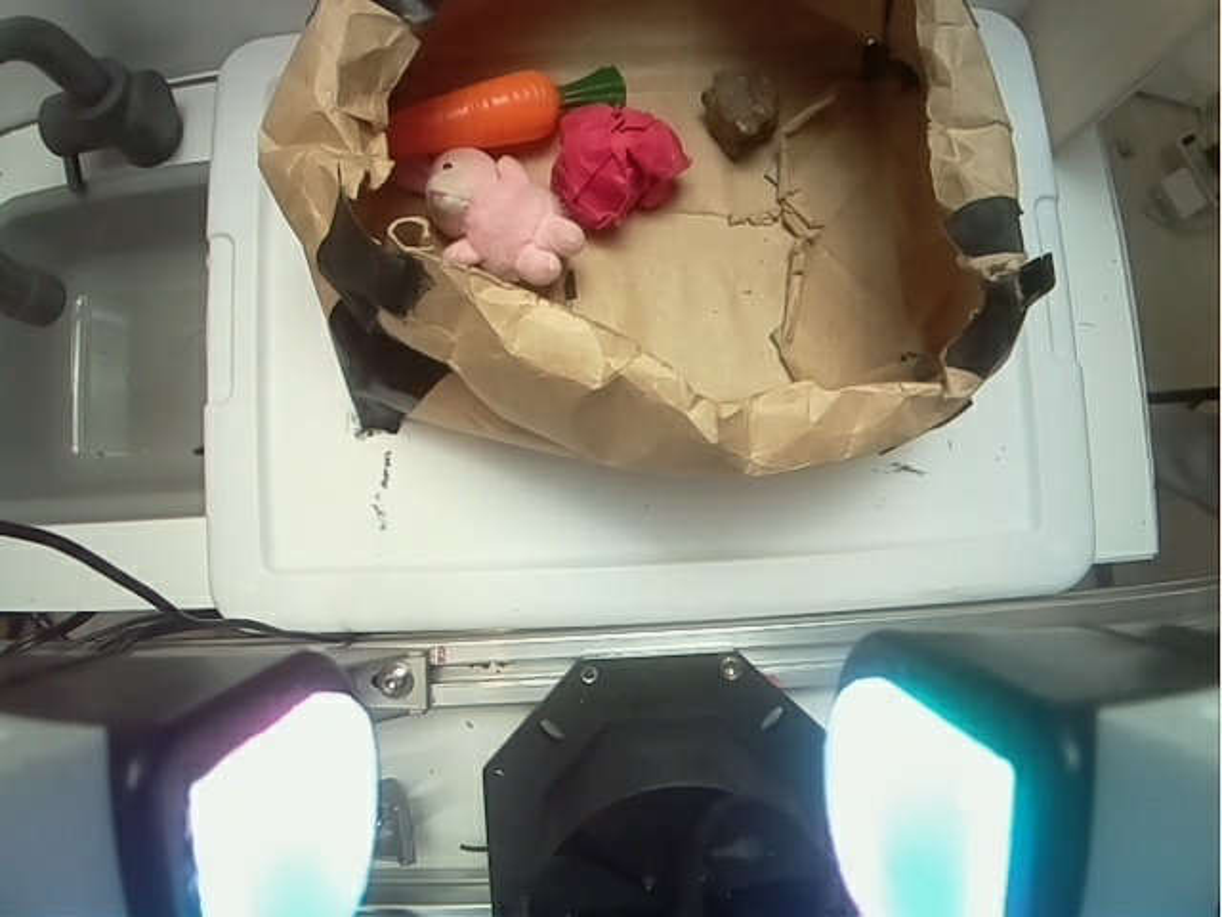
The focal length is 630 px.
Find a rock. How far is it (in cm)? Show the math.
Location: (739, 106)
Edges: (716, 73), (765, 142)
Apparent span = √((765 − 716)² + (142 − 73)²) = 85 px
True span ≈ 3.8 cm
Distance from the camera = focal length × true span / apparent span = 630 × 3.8 / 85 = 28.2 cm
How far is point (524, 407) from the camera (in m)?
0.190
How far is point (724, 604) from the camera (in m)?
0.274
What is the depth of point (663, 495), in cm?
27.9
